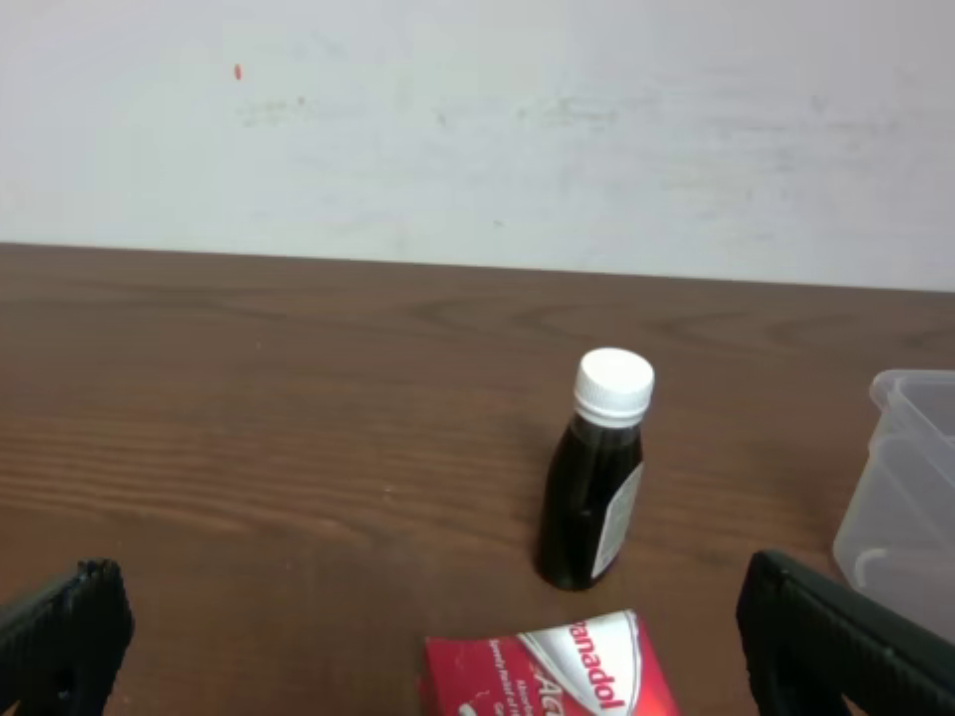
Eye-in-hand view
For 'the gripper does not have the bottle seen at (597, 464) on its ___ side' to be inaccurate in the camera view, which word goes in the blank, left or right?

right

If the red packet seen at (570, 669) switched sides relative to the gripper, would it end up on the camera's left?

yes

